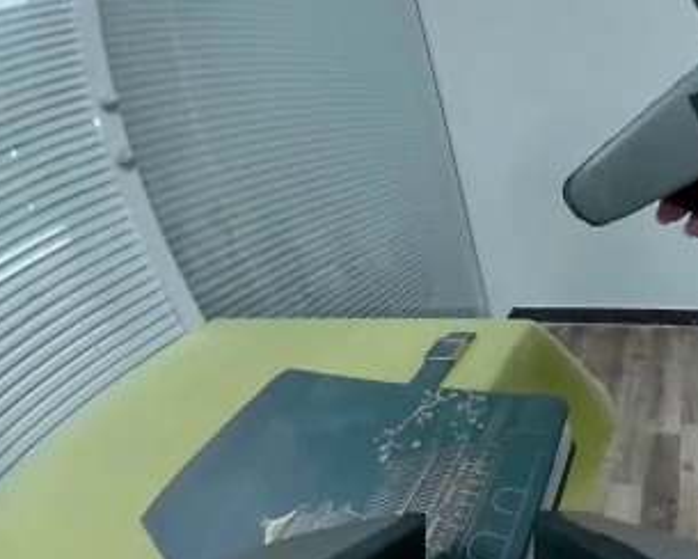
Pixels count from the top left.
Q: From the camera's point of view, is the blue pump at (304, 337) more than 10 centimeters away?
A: I can't find the blue pump in this picture.
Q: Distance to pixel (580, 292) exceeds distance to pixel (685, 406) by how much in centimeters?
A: Pixel (580, 292) is farther by 58.0 centimeters.
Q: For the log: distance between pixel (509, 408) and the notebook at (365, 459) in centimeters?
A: roughly 7.2 centimeters
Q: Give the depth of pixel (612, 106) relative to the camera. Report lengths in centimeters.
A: Looks like 94.5 centimeters.
